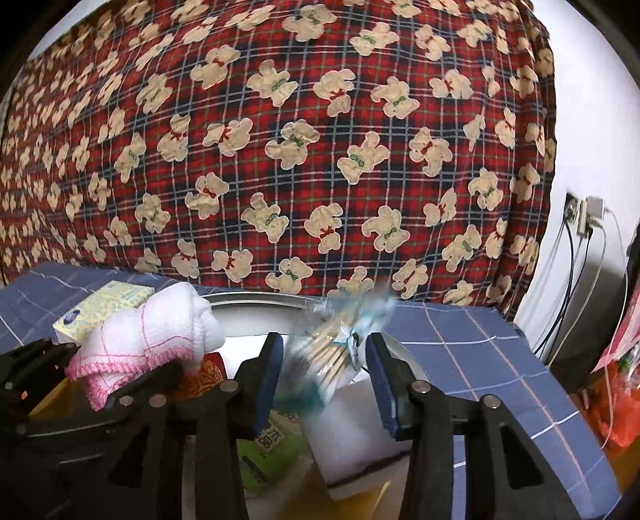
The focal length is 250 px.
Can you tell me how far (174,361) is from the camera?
11.0cm

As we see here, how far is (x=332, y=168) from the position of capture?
32.9cm

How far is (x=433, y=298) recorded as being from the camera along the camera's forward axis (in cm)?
41.1

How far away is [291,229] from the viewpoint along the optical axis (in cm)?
36.6

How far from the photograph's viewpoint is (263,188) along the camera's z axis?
33.3 centimetres

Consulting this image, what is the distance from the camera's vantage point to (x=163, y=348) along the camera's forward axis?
10.5 cm

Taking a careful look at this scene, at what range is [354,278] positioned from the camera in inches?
15.74

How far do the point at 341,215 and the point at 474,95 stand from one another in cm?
31.1

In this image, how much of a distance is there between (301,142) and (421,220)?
21.3 centimetres

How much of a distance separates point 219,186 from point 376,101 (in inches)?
10.37

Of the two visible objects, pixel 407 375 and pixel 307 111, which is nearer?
pixel 407 375

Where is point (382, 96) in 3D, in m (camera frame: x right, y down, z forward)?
(0.087, -0.263, 0.283)

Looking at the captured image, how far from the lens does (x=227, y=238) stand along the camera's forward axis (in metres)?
0.36

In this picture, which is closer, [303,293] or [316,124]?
[316,124]

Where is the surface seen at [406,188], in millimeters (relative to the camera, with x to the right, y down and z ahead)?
(124, -130, 336)

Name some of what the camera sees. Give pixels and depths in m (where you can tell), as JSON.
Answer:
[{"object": "green packet", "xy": [268, 452], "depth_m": 0.109}, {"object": "white foam block", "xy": [352, 432]}]

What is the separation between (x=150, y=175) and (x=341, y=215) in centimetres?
31.6

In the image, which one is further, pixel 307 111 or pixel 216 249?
pixel 216 249
